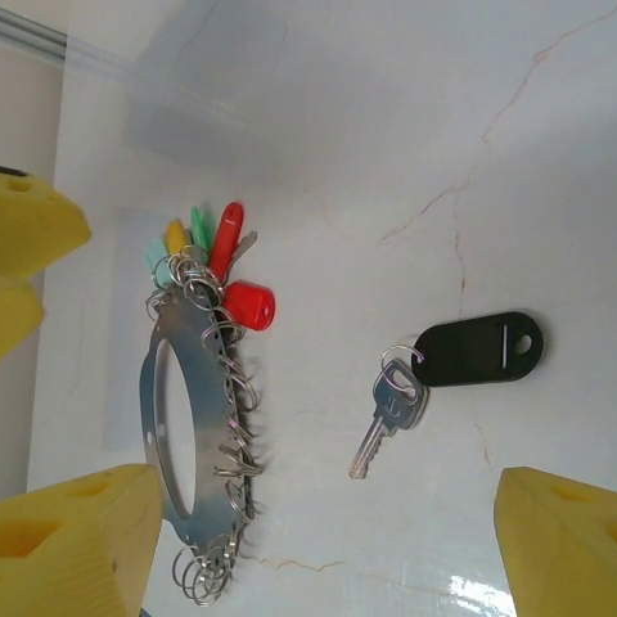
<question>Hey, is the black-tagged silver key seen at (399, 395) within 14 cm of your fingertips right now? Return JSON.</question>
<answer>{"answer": true}</answer>
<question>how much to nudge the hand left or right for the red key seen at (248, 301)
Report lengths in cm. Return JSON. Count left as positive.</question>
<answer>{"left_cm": 4.2}</answer>
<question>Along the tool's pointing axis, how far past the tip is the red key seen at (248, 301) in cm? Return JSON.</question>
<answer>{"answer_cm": 17.3}</answer>
